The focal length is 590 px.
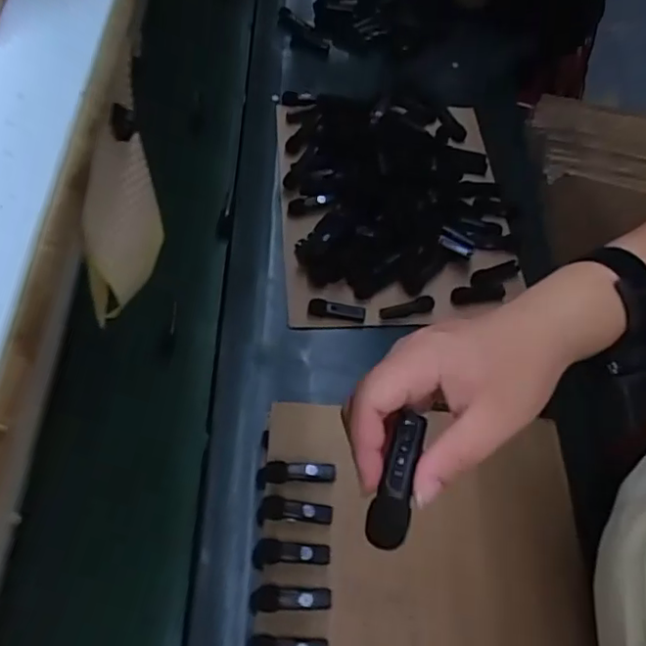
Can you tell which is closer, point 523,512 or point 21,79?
point 21,79

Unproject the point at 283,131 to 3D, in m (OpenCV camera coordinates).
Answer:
(-0.056, -0.268, 0.797)

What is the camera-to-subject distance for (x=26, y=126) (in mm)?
204

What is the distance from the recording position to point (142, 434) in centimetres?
57.9

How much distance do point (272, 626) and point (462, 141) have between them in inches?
24.60

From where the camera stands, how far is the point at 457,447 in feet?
0.958

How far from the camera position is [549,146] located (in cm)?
91.8

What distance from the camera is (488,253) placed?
72.7 centimetres

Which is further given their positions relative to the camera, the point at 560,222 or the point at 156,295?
the point at 560,222

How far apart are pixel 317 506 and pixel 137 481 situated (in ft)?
0.557

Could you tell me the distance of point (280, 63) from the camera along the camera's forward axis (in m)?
0.878

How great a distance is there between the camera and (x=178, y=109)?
718mm

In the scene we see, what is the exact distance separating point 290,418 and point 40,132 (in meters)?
0.421

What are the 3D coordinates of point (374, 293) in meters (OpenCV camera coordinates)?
(0.061, -0.037, 0.697)

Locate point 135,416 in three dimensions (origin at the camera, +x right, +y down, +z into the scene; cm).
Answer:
(-18.1, 8.8, 57.8)

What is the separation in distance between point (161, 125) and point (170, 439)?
0.364m

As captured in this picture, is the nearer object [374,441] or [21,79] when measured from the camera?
[21,79]

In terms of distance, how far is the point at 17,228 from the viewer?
0.185 metres

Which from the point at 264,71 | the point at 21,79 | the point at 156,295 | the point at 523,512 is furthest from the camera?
the point at 264,71

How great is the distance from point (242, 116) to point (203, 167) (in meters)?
0.157

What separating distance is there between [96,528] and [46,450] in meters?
0.081

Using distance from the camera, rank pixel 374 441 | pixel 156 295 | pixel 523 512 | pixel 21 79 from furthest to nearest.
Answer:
pixel 156 295, pixel 523 512, pixel 374 441, pixel 21 79

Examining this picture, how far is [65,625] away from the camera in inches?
20.12
